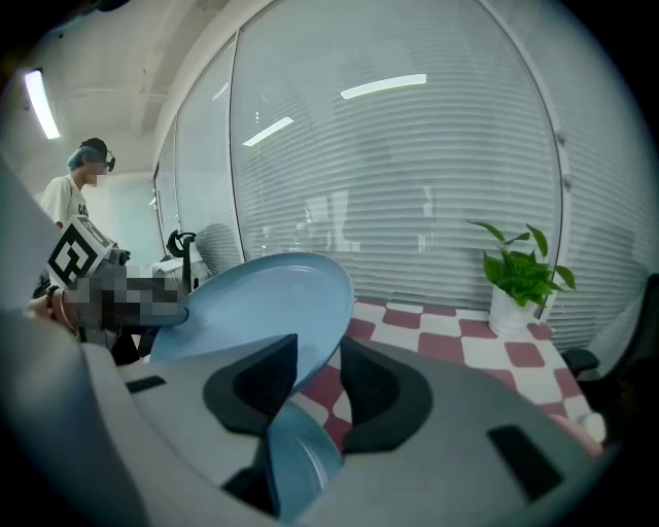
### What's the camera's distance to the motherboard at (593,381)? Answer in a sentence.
I can't tell, because I don't see any motherboard.

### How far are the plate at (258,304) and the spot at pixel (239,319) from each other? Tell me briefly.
Somewhere around 3.1 centimetres.

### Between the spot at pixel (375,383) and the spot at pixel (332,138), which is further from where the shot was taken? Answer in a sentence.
My answer is the spot at pixel (332,138).

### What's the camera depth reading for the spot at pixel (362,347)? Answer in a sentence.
I'd estimate 8.6 centimetres.

